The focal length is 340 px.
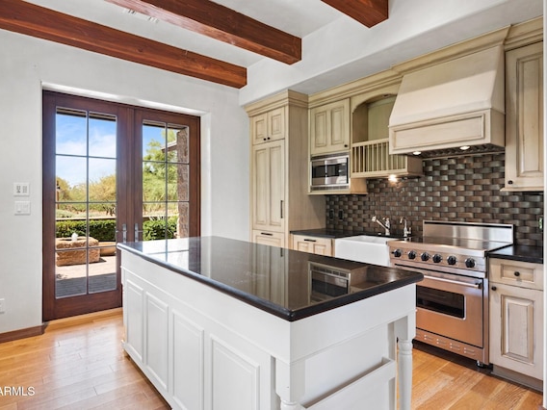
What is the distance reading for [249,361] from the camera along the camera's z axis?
4.34 ft

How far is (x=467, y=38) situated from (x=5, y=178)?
13.4ft

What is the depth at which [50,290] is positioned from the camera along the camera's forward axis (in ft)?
11.4

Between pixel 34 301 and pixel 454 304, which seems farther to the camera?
pixel 34 301

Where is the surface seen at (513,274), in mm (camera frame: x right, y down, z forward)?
(1665, 484, 2352)

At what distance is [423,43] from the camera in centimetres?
274

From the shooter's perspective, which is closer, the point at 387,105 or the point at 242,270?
the point at 242,270

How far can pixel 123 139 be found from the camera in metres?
3.92

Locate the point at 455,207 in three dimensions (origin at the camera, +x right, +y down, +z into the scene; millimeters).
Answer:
(1706, 23, 3189)

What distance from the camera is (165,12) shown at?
8.55 ft

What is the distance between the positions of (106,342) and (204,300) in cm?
197

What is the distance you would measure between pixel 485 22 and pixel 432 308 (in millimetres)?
2188

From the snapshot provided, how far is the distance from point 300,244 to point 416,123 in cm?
180

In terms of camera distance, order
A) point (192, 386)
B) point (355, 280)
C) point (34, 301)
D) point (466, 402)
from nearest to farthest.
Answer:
point (355, 280)
point (192, 386)
point (466, 402)
point (34, 301)

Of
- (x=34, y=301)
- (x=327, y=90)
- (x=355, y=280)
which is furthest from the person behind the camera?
(x=327, y=90)

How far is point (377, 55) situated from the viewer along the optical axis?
9.75 ft

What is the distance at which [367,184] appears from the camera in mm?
3924

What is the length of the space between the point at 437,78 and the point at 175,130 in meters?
3.06

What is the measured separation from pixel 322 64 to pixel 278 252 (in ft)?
7.05

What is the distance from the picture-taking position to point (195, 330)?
66.2 inches

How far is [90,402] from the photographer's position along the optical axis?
6.85 feet

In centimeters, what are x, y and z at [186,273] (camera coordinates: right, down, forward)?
(-42, 33, 164)

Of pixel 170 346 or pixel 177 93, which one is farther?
pixel 177 93
